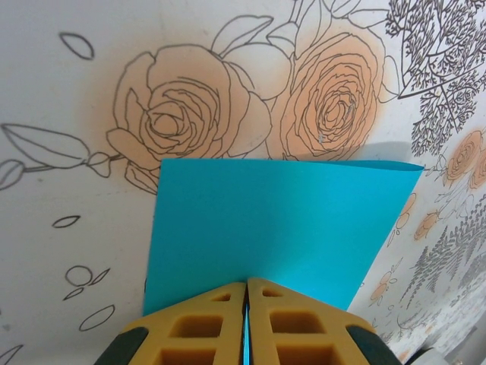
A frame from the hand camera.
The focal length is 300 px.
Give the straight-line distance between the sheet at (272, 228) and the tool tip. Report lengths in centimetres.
2.5
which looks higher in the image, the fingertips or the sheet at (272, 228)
the sheet at (272, 228)
